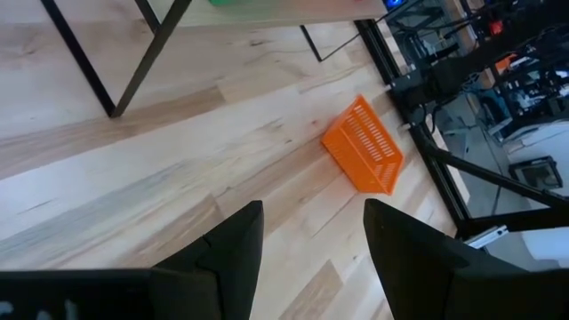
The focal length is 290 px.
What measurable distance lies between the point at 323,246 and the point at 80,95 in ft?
1.152

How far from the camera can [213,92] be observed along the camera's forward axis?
0.379 metres

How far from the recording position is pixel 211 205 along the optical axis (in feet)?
1.092

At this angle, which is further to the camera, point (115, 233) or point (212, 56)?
point (212, 56)

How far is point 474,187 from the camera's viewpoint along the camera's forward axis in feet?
10.699

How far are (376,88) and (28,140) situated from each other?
24.96 inches

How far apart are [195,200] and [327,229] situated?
8.44 inches

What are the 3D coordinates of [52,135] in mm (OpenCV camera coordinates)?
(-208, -24, 253)

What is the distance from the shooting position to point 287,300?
363mm

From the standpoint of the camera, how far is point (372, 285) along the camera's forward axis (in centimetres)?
47.5

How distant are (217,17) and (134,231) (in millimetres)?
208

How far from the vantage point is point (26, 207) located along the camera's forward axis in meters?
0.229

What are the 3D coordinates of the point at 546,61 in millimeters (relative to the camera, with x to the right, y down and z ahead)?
(1875, -733, 2065)

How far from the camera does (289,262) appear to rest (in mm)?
381

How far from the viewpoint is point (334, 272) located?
0.428 meters

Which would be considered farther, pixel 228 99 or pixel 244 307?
pixel 228 99

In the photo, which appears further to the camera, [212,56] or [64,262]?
[212,56]

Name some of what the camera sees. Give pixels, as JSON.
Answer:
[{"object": "loose orange basket", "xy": [364, 156]}]
